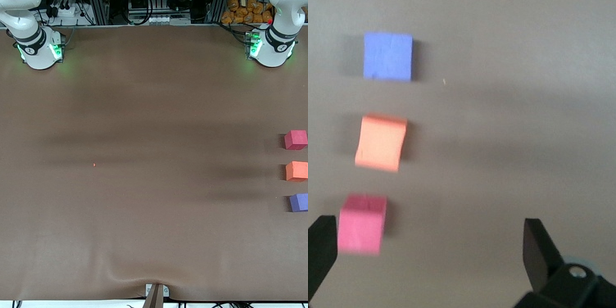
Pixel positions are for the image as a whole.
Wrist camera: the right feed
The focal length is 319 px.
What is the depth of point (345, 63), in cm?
46.4
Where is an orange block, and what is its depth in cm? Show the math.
Location: (382, 143)
Endpoints: (376, 169), (385, 116)
Apparent size = √((385 − 376)² + (169 − 116)²) = 54 px
True size ≈ 7.8 cm
Distance = focal length × true size / apparent size = 319 × 7.8 / 54 = 46.1 cm
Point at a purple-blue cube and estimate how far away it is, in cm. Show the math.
Location: (389, 56)
Endpoints: (364, 55), (412, 57)
Apparent size = √((412 − 364)² + (57 − 55)²) = 48 px
True size ≈ 6.3 cm
Distance = focal length × true size / apparent size = 319 × 6.3 / 48 = 41.9 cm
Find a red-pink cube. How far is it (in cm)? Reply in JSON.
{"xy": [362, 224], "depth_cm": 44.7}
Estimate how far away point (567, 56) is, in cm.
49.8
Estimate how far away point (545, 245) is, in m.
0.124
